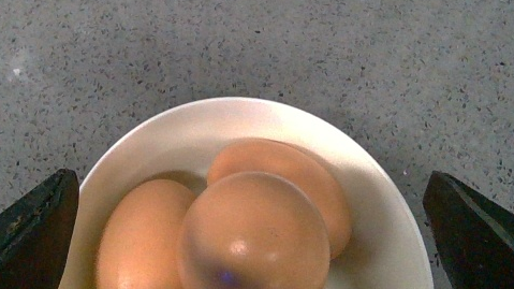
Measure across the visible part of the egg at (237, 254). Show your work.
Actual span ~ 3.9 cm
Opposite edges: (178, 254), (328, 254)
Span in pixels = 328 - 178 = 150 px
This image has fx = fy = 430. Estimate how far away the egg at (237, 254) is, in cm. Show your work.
Depth = focal length * actual span / span in pixels = 430 * 3.9 / 150 = 11.2 cm
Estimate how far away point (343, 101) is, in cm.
22.2
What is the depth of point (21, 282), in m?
0.076
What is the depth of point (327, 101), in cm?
22.1
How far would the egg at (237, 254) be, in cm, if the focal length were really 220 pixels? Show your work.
Depth = focal length * actual span / span in pixels = 220 * 3.9 / 150 = 5.7 cm
